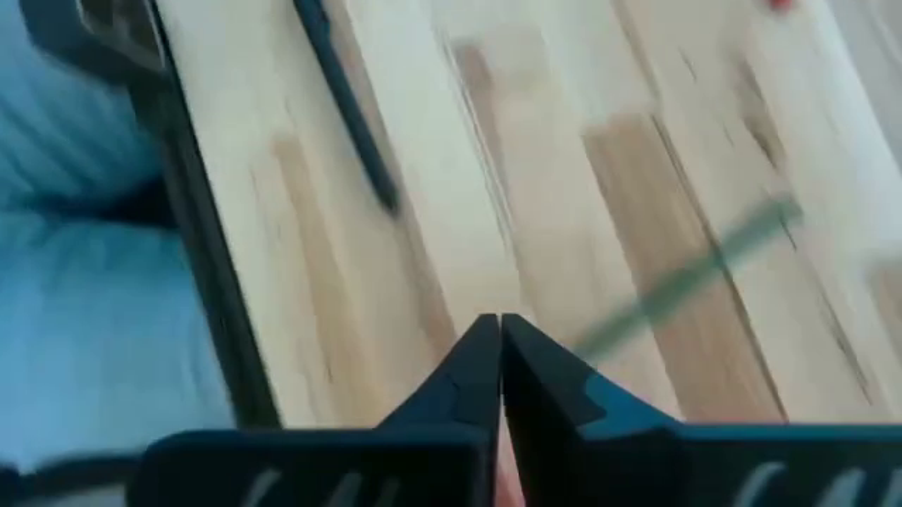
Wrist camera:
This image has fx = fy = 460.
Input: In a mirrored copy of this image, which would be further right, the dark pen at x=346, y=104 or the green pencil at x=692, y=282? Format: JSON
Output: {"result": "the dark pen"}
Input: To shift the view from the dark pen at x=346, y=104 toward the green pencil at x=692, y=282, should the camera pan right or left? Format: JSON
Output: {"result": "right"}
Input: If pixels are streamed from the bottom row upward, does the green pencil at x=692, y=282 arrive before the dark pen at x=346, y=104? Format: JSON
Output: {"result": "yes"}
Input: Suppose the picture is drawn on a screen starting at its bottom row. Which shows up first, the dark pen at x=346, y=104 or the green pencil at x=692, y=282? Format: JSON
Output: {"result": "the green pencil"}
